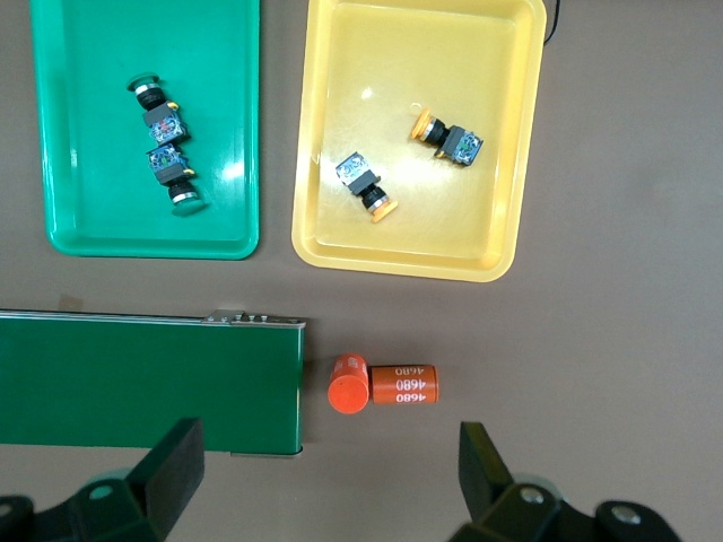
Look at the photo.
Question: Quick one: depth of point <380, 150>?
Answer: about 52.8 centimeters

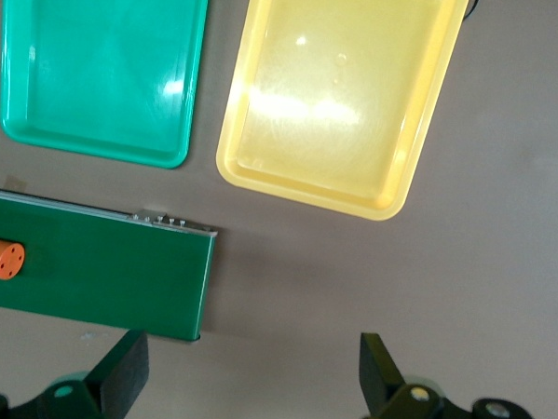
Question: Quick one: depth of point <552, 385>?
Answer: about 57.7 centimeters

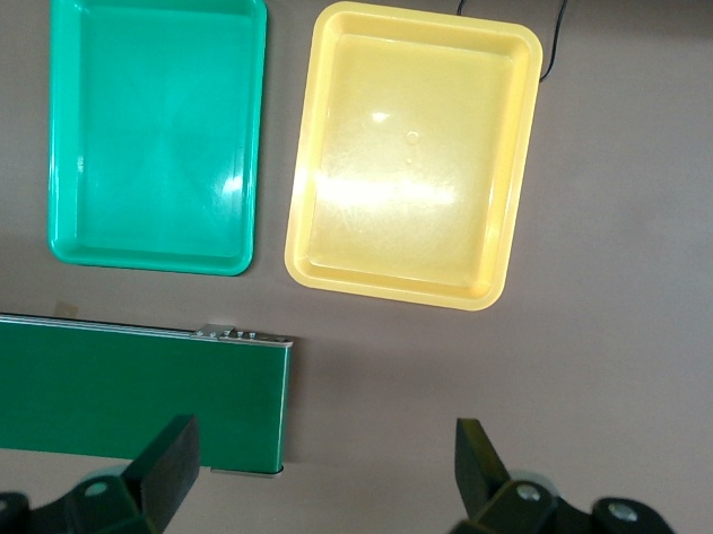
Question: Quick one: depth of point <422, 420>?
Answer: about 56.3 centimeters

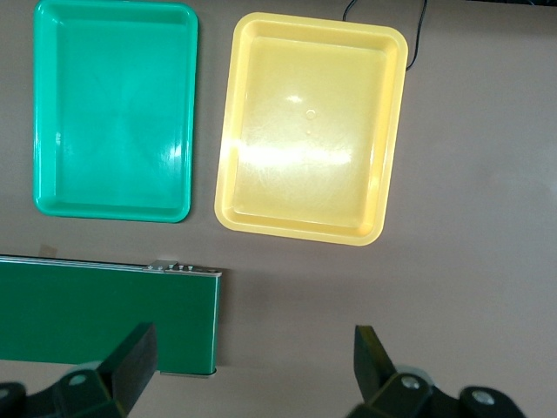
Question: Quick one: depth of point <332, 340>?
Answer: about 56.6 centimeters

